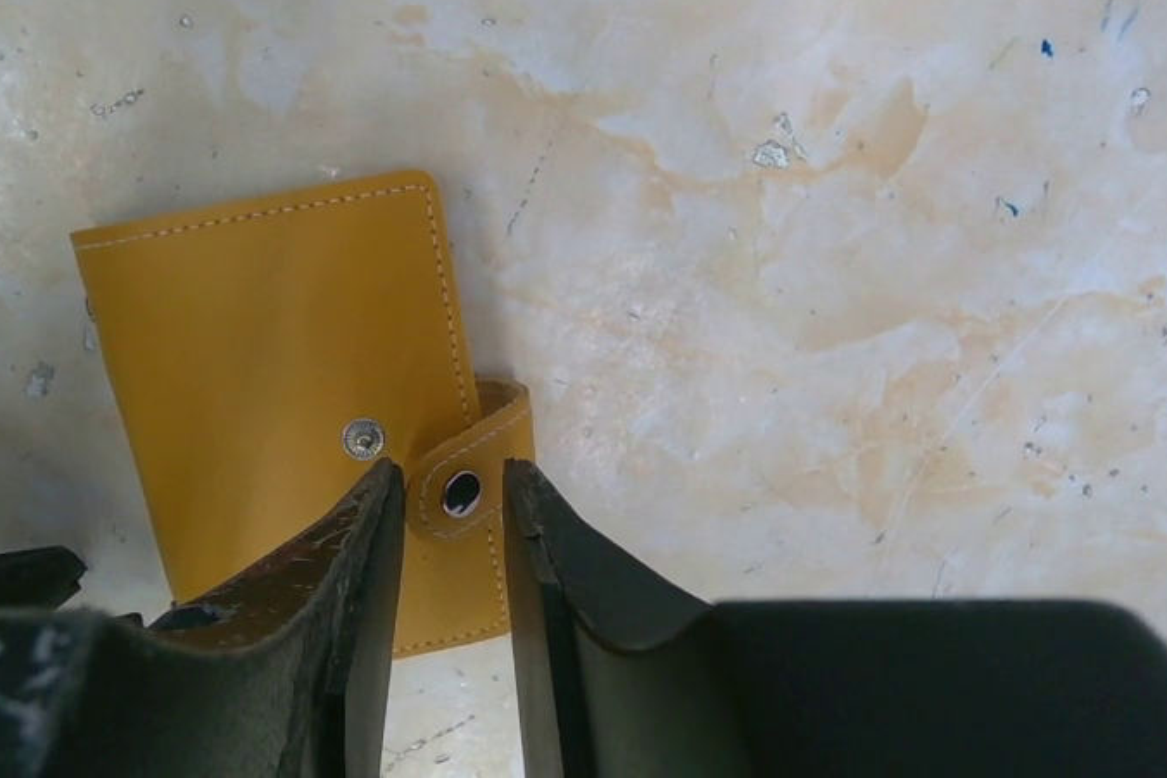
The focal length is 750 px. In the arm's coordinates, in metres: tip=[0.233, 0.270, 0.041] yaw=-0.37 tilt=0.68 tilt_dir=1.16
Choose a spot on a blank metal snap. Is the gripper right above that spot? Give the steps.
Blank metal snap: at (461, 489)
Going straight down, the gripper lands at: (453, 450)
Gap right in the image: about 0.001 m
Gap up in the image: about -0.009 m
Image right, in the arm's axes = (cos(yaw), sin(yaw)) = (cos(-0.37), sin(-0.37)) = (0.932, -0.362)
Image up, in the arm's axes = (-sin(yaw), cos(yaw)) = (0.362, 0.932)
Move = gap right * image right + gap up * image up = 0.001 * (0.932, -0.362) + (-0.009) * (0.362, 0.932) = (-0.002, -0.009) m
Goal = tip + move = (0.233, 0.270) + (-0.002, -0.009) = (0.231, 0.261) m
Length of the move = sqrt((-0.002)^2 + (-0.009)^2) = 0.009 m
Lined up (within 0.02 m)? 0.009 < 0.02, so yes
